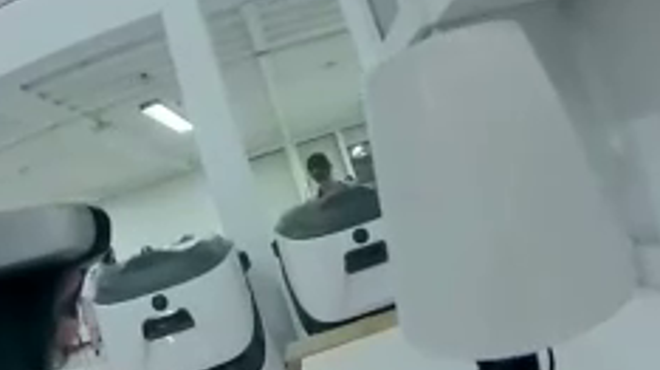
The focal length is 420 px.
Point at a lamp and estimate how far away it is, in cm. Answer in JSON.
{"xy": [497, 190], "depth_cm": 20.5}
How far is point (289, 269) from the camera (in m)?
1.499
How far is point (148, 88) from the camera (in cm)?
346.5
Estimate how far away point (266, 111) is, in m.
3.842
